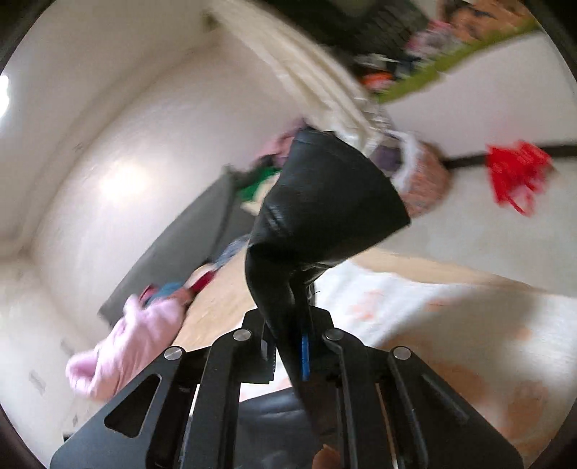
The depth of point (413, 297) is 255 millimetres.
Seen from the camera, point (316, 47) lies at a depth of 1130 millimetres.
The z-distance from the camera to point (290, 109) is 2112 millimetres.
The estimated depth of point (351, 281) from the camera is 394 millimetres.
